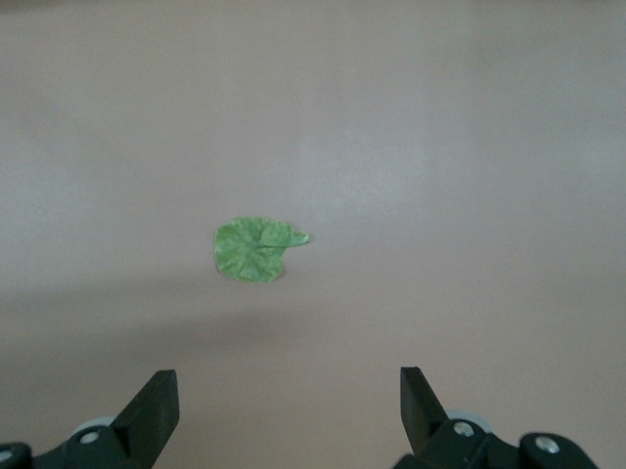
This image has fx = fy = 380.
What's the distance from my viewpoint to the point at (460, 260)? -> 612 millimeters
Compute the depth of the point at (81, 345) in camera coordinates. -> 590 millimeters
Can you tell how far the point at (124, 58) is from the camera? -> 567 millimeters
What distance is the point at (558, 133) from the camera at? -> 607 millimeters
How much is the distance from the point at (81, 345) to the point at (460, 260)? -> 617 millimeters
